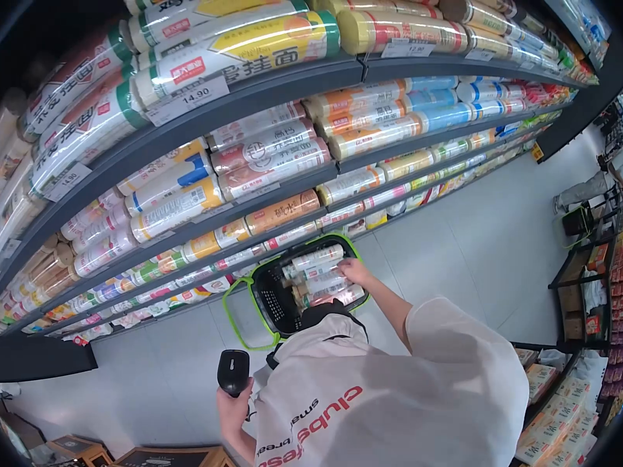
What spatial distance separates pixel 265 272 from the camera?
115.5 centimetres

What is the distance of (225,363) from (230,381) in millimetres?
40

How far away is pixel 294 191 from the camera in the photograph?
0.577 m

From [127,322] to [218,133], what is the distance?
1503mm

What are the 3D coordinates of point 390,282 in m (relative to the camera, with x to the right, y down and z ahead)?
(0.546, 0.338, 1.556)

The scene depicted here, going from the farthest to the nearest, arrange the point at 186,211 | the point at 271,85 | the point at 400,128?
the point at 400,128 → the point at 186,211 → the point at 271,85

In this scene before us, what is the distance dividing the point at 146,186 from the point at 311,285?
2.760ft

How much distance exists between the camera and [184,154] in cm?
45.1

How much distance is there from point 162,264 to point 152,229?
0.347m

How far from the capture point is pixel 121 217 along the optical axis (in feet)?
1.469

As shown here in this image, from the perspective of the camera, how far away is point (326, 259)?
3.787ft

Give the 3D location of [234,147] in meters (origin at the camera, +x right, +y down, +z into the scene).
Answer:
(-0.172, -0.192, 0.491)

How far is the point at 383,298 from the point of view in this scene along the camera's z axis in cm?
57.0

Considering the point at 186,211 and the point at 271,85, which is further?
the point at 186,211

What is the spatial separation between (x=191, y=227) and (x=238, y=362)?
0.319 m

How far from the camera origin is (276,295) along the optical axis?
1380 millimetres

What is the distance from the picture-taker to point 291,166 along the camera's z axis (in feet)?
1.566

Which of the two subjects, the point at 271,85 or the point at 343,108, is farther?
the point at 343,108

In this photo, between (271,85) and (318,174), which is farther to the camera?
(318,174)

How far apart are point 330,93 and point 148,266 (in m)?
0.791

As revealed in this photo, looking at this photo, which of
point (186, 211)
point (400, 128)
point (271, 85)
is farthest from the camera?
point (400, 128)

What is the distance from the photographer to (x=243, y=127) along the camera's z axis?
1.654 ft

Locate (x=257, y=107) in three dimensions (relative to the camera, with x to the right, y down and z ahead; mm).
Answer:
(-66, -154, 257)
